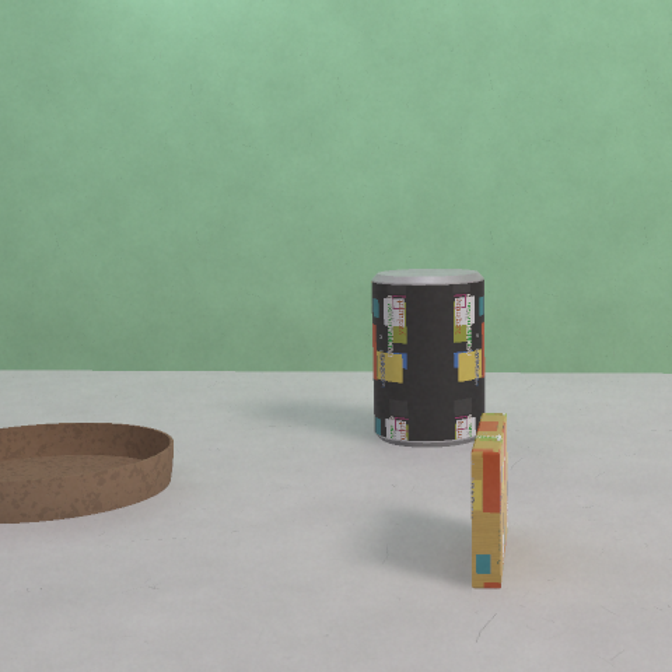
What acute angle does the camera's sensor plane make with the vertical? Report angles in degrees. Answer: 8°.
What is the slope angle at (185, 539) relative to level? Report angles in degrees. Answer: 0°.
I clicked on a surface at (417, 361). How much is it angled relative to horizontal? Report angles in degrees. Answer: 90°.
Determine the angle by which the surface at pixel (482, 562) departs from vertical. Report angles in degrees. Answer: 0°.
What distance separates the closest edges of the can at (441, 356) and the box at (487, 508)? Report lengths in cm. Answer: 18.1 centimetres.
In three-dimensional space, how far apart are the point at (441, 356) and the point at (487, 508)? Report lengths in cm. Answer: 26.7 centimetres.
